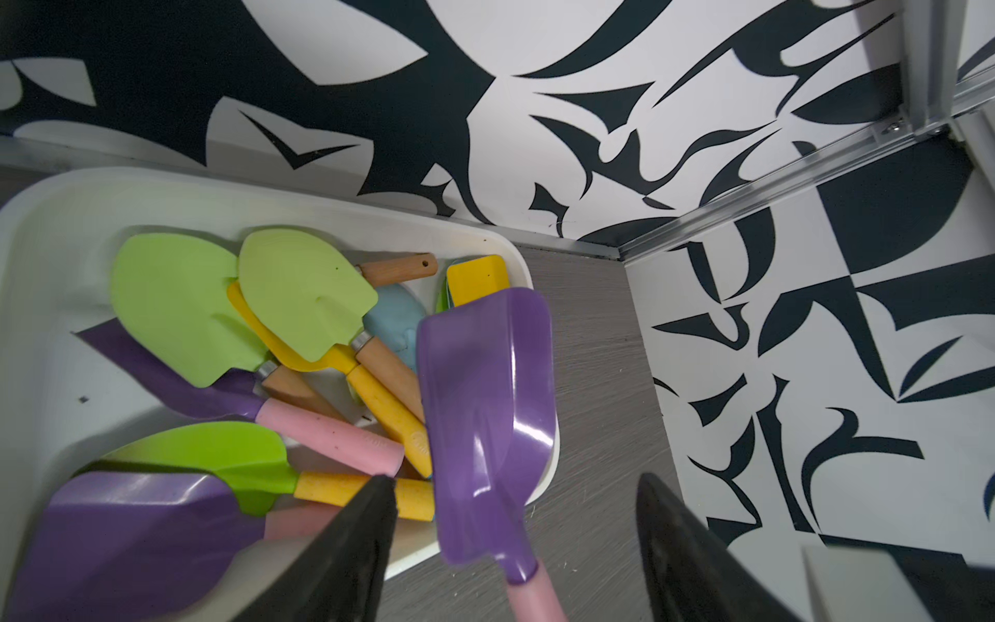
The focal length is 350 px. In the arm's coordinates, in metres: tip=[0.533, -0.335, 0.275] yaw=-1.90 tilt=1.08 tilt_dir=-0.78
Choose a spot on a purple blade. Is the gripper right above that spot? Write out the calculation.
Purple blade: at (136, 542)
Spot straight below the gripper: (315, 486)
Error right in the picture ≈ -0.083 m
Error up in the picture ≈ -0.025 m
Picture right, in the arm's axes = (cos(yaw), sin(yaw)) = (cos(-1.90), sin(-1.90)) = (-0.323, -0.946)
Picture up, in the arm's axes = (-sin(yaw), cos(yaw)) = (0.946, -0.323)
Move = error right × picture right + error up × picture up = -0.083 × (-0.323, -0.946) + (-0.025) × (0.946, -0.323) = (0.003, 0.087) m
Target = tip + move = (0.533, -0.335) + (0.003, 0.087) = (0.536, -0.248) m
Distance to move = √(0.003² + 0.087²) = 0.087 m
Lined up (within 0.02 m)? 0.087 ≥ 0.02, so no
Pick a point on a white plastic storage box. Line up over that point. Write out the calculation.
White plastic storage box: at (95, 210)
Spot straight below the gripper: (315, 486)
Error right in the picture ≈ -0.150 m
Error up in the picture ≈ 0.133 m
Picture right, in the arm's axes = (cos(yaw), sin(yaw)) = (cos(-1.90), sin(-1.90)) = (-0.323, -0.946)
Picture up, in the arm's axes = (-sin(yaw), cos(yaw)) = (0.946, -0.323)
Move = error right × picture right + error up × picture up = -0.150 × (-0.323, -0.946) + 0.133 × (0.946, -0.323) = (0.174, 0.099) m
Target = tip + move = (0.533, -0.335) + (0.174, 0.099) = (0.707, -0.236) m
Distance to move = √(0.174² + 0.099²) = 0.200 m
Lined up before the move (within 0.02 m)? 0.200 ≥ 0.02, so no
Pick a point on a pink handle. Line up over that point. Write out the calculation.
Pink handle: at (368, 452)
Spot straight below the gripper: (315, 486)
Error right in the picture ≈ 0.023 m
Error up in the picture ≈ 0.020 m
Picture right, in the arm's axes = (cos(yaw), sin(yaw)) = (cos(-1.90), sin(-1.90)) = (-0.323, -0.946)
Picture up, in the arm's axes = (-sin(yaw), cos(yaw)) = (0.946, -0.323)
Move = error right × picture right + error up × picture up = 0.023 × (-0.323, -0.946) + 0.020 × (0.946, -0.323) = (0.011, -0.028) m
Target = tip + move = (0.533, -0.335) + (0.011, -0.028) = (0.544, -0.363) m
Distance to move = √(0.011² + (-0.028)²) = 0.030 m
Lined up before the move (within 0.02 m)? 0.030 ≥ 0.02, so no
